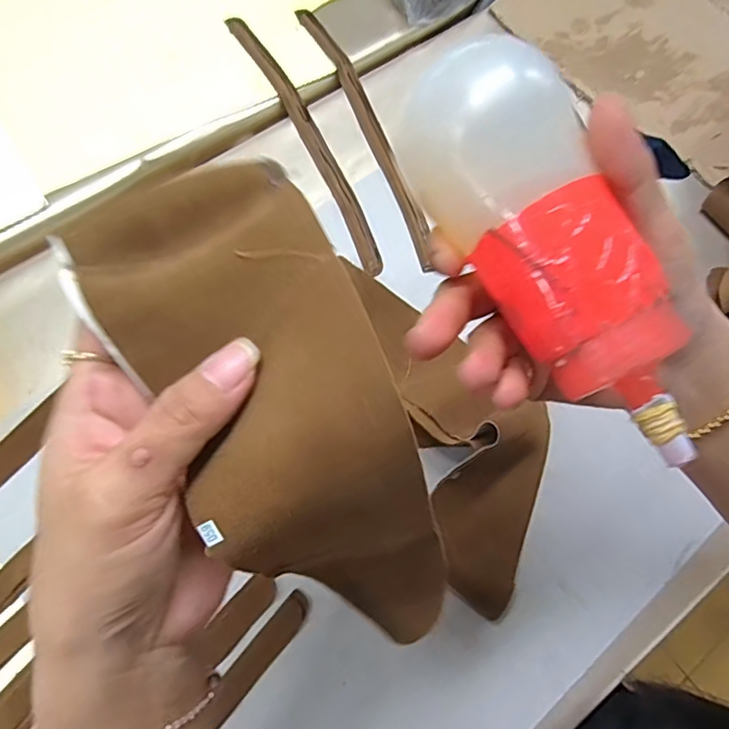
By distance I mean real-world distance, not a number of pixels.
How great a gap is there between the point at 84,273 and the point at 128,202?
0.107 feet

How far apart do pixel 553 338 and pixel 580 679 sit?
0.30m

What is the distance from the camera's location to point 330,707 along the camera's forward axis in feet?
1.20

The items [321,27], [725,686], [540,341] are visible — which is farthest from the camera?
[725,686]

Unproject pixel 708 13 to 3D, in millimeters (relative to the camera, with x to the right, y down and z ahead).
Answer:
(347, -354, 566)

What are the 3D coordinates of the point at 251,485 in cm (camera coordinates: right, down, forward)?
(-3.4, 3.6, 16.9)

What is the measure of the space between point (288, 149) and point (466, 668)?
1.491 feet

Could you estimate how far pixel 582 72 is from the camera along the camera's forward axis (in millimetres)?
561

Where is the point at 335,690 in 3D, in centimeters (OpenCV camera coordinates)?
(-1.9, 21.5, 37.1)

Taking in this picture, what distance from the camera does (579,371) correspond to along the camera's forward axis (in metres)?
0.19

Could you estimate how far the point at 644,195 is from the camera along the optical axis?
19.3 centimetres

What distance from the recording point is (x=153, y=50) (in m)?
0.56

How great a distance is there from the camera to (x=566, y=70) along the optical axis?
1.836 feet

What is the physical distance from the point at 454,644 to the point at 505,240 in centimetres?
30.6

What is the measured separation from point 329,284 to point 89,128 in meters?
0.46

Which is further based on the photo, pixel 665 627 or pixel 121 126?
pixel 121 126

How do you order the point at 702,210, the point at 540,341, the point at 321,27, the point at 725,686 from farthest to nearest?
the point at 725,686 → the point at 321,27 → the point at 702,210 → the point at 540,341

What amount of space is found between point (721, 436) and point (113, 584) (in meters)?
0.26

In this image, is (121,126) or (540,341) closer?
(540,341)

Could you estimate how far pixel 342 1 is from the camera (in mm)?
580

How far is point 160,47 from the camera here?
1.845 feet

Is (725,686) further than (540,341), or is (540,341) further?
(725,686)

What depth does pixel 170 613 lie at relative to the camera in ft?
0.60
